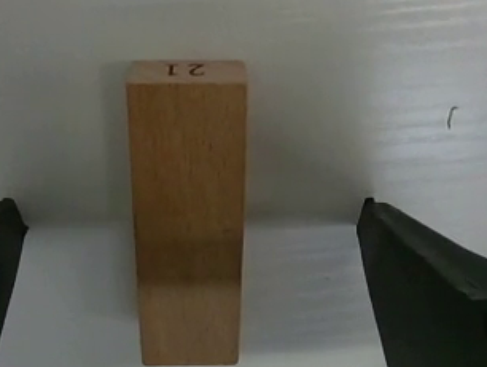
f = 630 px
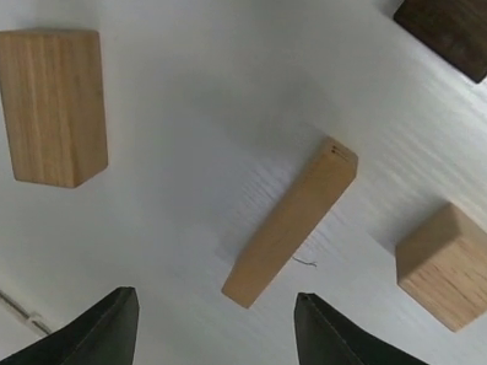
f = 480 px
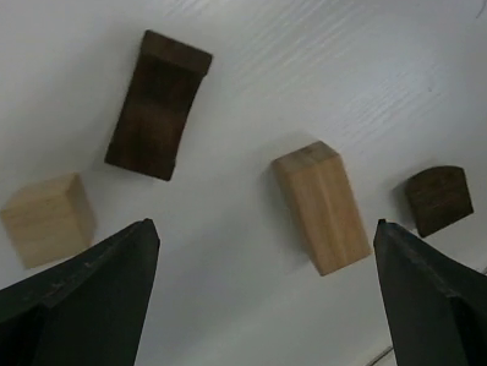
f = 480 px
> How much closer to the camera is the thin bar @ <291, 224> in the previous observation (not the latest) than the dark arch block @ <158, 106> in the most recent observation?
1.6 inches
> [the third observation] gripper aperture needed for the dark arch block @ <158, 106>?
Approximately 1.1 inches
